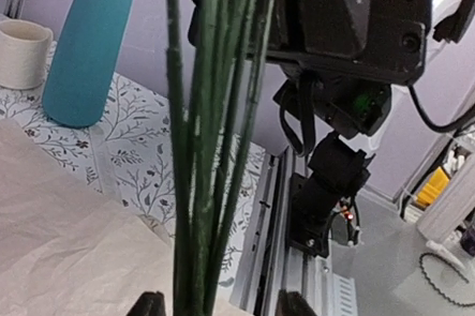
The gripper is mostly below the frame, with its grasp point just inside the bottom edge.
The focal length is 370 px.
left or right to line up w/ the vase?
left
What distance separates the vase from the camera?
446 millimetres
